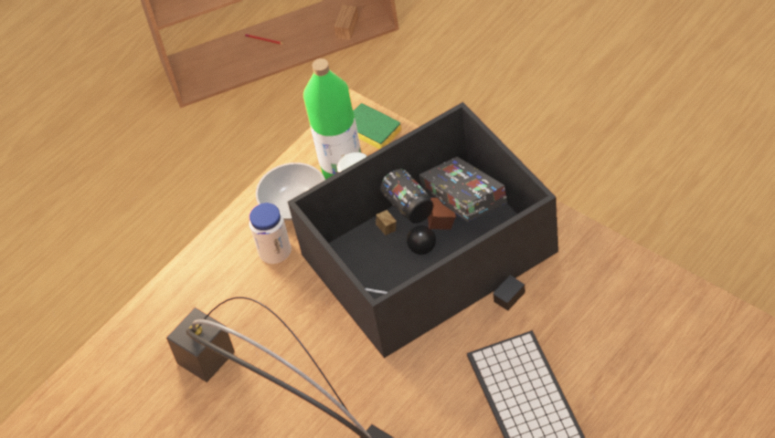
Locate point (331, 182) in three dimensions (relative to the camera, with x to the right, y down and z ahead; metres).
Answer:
(-0.106, -0.068, 2.872)

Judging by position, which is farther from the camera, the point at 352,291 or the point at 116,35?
the point at 116,35

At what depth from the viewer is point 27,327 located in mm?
3890

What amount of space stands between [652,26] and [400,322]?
1830mm

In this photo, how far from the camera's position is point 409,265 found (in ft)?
9.625

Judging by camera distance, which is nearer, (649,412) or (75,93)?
(649,412)

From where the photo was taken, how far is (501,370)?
2748 millimetres

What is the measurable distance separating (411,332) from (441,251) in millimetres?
210

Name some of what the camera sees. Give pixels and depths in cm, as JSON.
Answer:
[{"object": "sponge", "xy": [375, 126], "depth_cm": 313.6}, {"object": "block", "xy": [509, 293], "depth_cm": 283.7}]

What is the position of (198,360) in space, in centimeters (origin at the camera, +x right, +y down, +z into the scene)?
(-34.2, 25.7, 276.6)

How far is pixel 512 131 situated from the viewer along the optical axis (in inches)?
161.57

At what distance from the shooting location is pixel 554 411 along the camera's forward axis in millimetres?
2685

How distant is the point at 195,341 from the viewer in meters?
2.773

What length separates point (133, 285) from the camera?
3.933 metres

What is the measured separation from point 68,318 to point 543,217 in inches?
61.70

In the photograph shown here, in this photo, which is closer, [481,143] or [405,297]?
[405,297]

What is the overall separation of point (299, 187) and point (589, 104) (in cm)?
129.8

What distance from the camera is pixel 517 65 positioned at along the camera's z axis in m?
4.252
